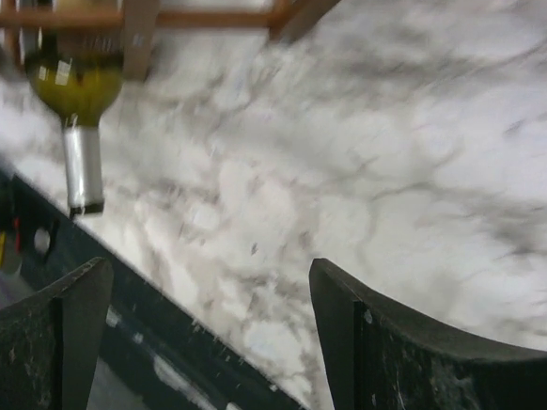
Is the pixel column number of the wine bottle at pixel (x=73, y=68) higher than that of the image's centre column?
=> No
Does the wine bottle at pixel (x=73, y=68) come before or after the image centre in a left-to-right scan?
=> Before
